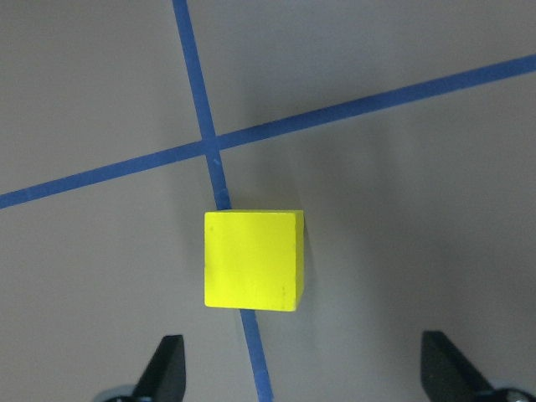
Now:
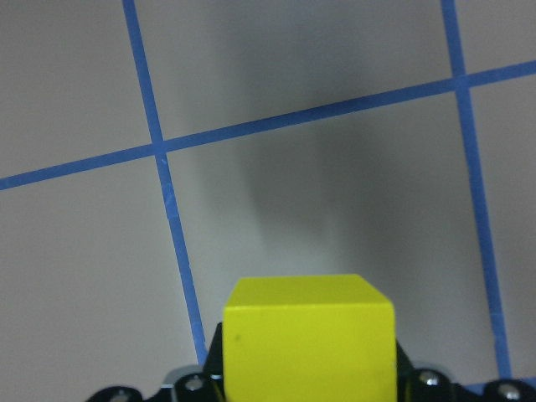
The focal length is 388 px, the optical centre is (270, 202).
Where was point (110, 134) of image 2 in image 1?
[153, 131]
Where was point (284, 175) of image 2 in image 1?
[366, 174]
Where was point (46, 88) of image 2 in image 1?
[81, 82]
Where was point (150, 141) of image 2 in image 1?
[200, 138]
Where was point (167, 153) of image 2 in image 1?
[221, 152]
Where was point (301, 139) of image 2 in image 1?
[386, 128]
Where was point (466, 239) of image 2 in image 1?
out of view
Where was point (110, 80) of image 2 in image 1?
[154, 69]
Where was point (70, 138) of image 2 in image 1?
[107, 138]
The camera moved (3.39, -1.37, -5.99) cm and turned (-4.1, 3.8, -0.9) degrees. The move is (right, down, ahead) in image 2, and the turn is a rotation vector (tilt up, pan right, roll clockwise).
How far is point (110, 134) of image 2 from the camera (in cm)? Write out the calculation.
Match in image 1: (153, 131)
Lens distortion: small
With the camera's turn undone = (153, 131) rotated by (4.1, -3.8, 0.9) degrees = (124, 98)
Disparity in y = 98 - 134 = -36 px
Pixels from centre = 98 - 202 = -104 px
Depth = (focal length * move down - pixels from centre * move ahead) / disparity = (388 * (-1.37) - (-104) * (-5.99)) / (-36) = (-531.56 - 622.96) / (-36) = -1154.52 / (-36) = 32.1 cm
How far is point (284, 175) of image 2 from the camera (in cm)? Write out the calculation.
Match in image 1: (366, 174)
Lens distortion: small
With the camera's turn undone = (366, 174) rotated by (4.1, -3.8, 0.9) degrees = (340, 148)
Disparity in x = 340 - 284 = 56 px
Pixels from centre = 340 - 270 = 70 px
Depth = (focal length * move right - pixels from centre * move ahead) / disparity = (388 * 3.39 - 70 * (-5.99)) / 56 = (1315.32 - (-419.3)) / 56 = 1734.62 / 56 = 31.0 cm
